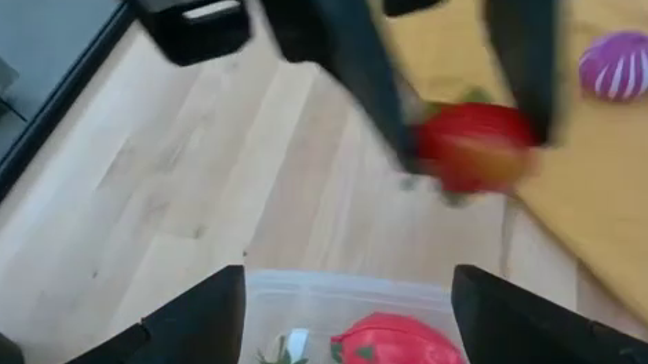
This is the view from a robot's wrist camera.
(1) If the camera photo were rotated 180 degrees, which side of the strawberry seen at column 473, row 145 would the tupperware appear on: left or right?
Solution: Right.
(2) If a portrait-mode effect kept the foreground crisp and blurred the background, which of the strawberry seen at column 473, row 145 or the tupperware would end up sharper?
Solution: The strawberry.
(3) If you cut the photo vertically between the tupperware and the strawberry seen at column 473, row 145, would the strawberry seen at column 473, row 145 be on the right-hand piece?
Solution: Yes.
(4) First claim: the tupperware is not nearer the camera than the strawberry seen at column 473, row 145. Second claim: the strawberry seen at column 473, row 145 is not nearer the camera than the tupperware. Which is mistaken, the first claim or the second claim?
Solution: The second claim.
